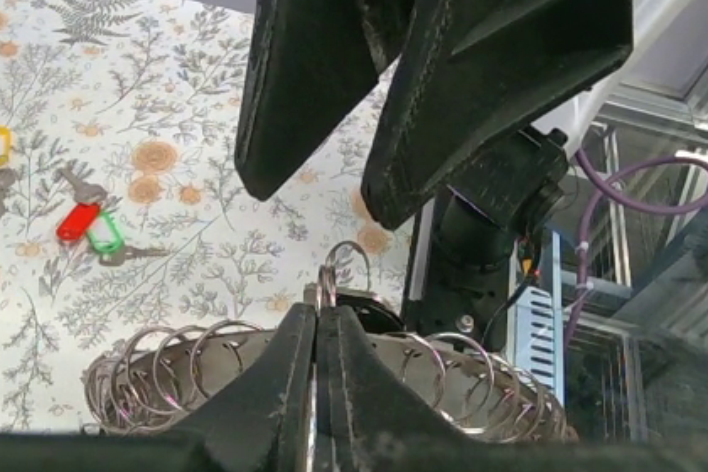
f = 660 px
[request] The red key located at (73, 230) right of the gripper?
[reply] no
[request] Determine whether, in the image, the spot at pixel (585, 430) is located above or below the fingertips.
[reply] below
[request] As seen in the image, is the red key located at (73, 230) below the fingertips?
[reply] no
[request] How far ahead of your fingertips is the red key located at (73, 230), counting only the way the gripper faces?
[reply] 26.2 cm
